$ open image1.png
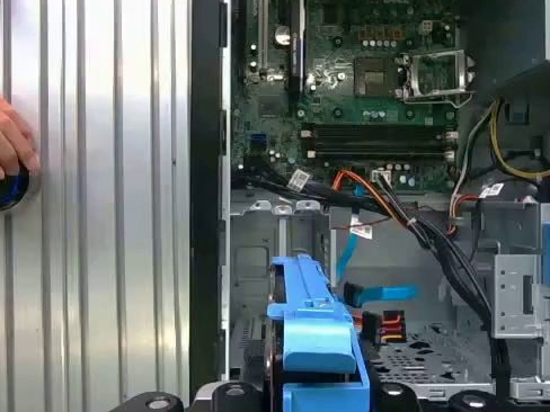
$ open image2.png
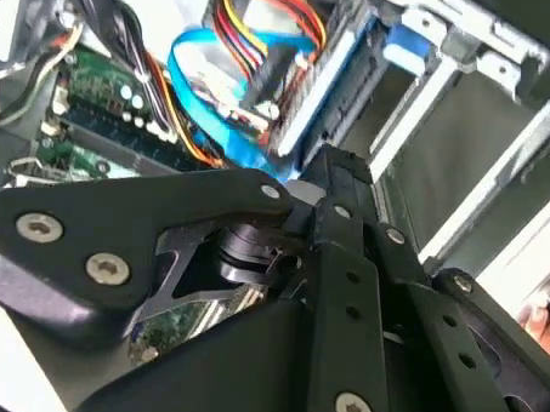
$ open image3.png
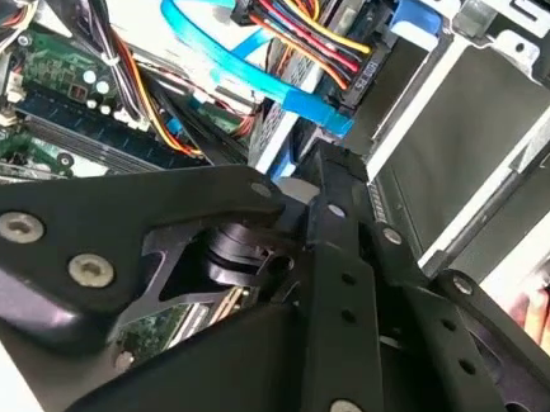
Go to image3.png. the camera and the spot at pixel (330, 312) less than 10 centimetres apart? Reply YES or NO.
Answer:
YES
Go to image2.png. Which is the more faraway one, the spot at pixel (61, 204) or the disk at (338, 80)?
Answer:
disk at (338, 80)
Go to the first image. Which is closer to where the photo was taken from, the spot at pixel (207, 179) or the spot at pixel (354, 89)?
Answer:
spot at pixel (207, 179)
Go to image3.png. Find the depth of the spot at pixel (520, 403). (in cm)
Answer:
9.9
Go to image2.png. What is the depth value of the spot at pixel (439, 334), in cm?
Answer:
8.6
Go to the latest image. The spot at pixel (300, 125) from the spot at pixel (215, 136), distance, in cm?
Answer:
8.9
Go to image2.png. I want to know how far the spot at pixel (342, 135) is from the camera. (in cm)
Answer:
20.6
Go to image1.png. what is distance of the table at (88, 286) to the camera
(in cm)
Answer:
48.3
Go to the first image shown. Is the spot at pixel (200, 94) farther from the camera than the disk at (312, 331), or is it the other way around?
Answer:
spot at pixel (200, 94)
